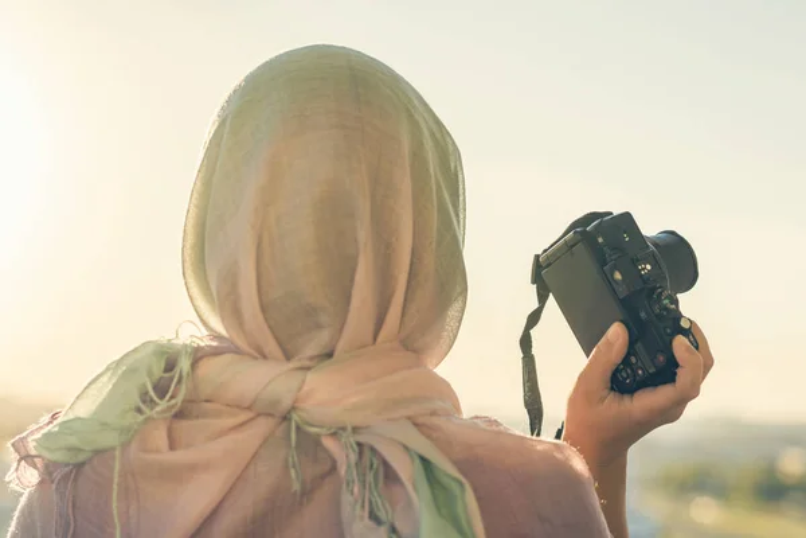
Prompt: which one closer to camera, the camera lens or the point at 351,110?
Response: the point at 351,110

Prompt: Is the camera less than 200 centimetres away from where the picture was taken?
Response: yes

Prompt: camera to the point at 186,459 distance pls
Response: 76.7 centimetres

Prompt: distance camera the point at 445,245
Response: 85.7 centimetres

